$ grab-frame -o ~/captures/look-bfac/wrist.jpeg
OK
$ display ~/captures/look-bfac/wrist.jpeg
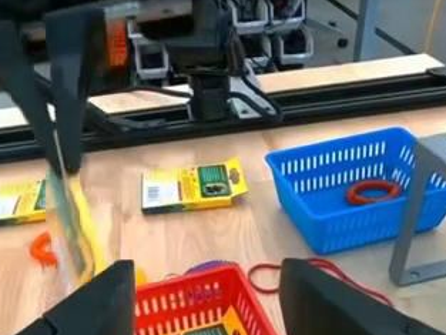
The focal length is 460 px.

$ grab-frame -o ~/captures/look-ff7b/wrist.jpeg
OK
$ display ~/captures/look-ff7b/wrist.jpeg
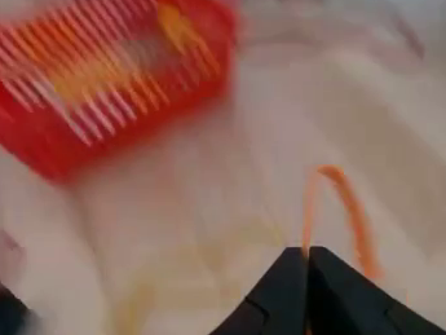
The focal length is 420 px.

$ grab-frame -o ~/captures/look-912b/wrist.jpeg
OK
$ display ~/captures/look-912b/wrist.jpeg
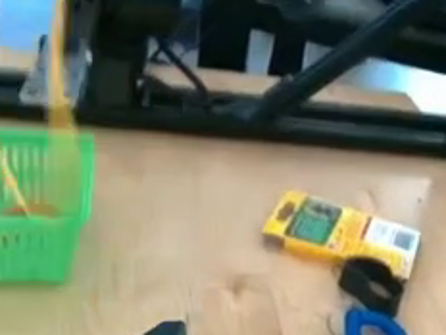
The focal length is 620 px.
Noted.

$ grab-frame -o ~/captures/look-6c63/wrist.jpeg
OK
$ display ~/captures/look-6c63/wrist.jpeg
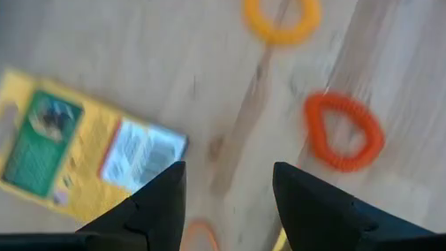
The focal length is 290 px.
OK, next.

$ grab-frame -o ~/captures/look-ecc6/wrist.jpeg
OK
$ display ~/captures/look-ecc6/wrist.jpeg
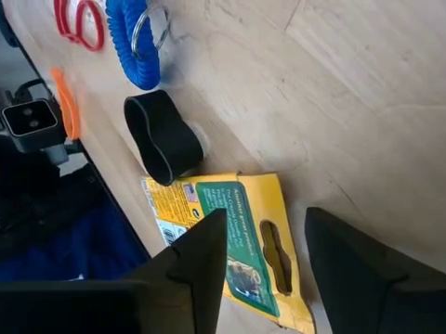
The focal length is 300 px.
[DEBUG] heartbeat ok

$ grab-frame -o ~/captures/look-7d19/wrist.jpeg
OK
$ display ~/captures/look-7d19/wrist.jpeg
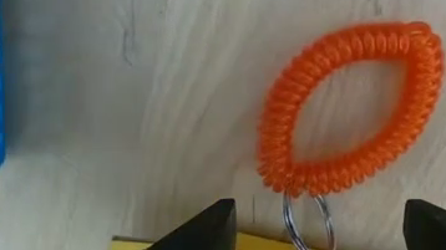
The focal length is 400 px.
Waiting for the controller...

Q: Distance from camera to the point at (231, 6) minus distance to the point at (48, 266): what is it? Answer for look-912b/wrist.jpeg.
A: 49.2 centimeters
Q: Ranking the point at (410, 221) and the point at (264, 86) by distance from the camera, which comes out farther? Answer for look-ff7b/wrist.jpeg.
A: The point at (264, 86)
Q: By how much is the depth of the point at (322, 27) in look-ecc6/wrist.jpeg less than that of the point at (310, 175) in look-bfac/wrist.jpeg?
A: 43.3 centimeters
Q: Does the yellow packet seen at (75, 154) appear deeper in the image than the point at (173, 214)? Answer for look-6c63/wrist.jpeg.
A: Yes
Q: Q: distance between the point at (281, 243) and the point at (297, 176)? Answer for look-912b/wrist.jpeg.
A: 11.2 centimeters
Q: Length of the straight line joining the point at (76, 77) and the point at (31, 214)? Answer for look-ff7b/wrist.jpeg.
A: 11.4 centimeters
